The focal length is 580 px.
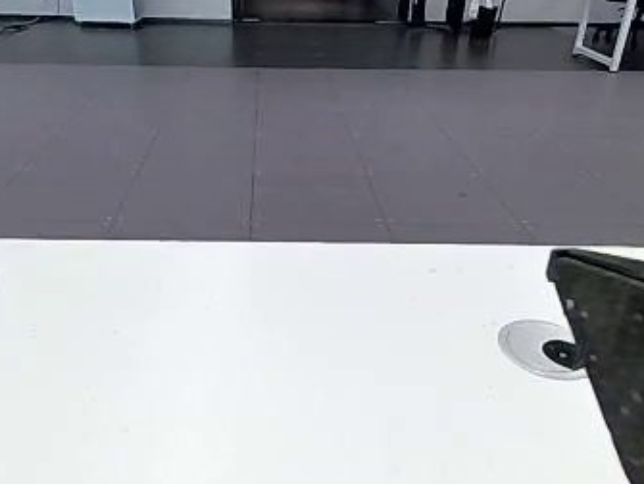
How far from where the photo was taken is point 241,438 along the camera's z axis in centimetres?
31.9

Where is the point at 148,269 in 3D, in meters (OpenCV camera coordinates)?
(-0.144, 0.023, 0.479)

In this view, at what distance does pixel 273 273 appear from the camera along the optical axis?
18.90 inches

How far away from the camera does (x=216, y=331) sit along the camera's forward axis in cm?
40.4

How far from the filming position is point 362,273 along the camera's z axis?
0.486 m

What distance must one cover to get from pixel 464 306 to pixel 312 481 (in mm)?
206

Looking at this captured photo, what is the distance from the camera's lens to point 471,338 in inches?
16.23

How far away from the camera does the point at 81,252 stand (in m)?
0.500

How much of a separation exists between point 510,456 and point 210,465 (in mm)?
162

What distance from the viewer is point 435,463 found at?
0.309 m

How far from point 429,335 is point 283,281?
0.127 meters

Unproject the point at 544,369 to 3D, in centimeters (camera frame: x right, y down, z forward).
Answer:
(14.7, 8.4, 38.5)

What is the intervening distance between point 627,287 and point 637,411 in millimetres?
16

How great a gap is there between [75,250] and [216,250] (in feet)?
0.399

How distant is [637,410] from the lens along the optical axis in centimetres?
7.6

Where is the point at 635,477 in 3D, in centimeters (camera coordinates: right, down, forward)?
(4.1, 3.1, 7.8)

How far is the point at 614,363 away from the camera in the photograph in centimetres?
8.1
